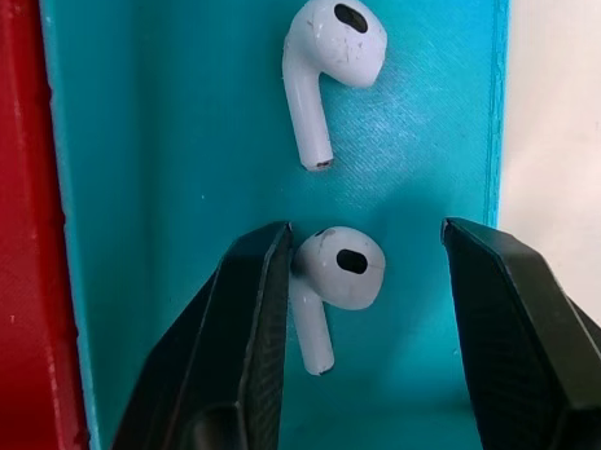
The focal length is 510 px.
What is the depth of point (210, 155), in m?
0.102
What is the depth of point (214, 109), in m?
0.101
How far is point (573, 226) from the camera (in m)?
0.128
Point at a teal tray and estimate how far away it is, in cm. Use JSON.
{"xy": [166, 12], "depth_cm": 9.6}
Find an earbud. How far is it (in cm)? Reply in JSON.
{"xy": [338, 267], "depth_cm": 10.2}
